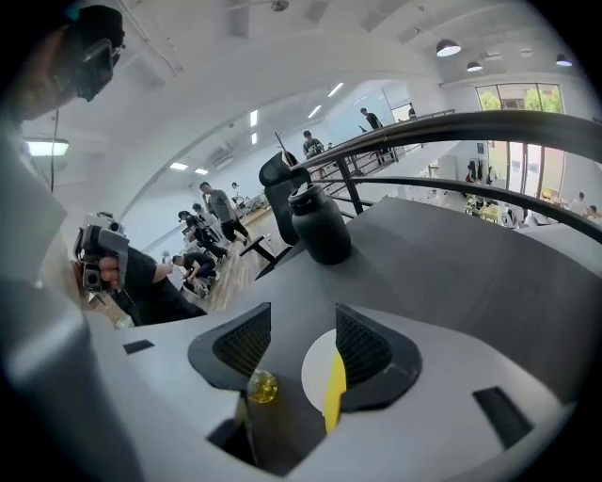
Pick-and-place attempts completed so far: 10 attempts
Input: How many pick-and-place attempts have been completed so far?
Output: 10 attempts
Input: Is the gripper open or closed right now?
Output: It's open
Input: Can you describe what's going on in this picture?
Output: A gripper reaches over a dark grey tabletop where a black jar-like container stands near a black railing. Several people are standing or working in the bright, white-walled room behind it, and someone close by on the left is holding a device. Tall windows let in daylight on the right.
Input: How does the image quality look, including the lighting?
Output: The room is brightly lit, but the view is strongly curved by a fisheye lens and a bit soft in detail.
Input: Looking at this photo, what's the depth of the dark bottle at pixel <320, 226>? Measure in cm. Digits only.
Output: 32.2
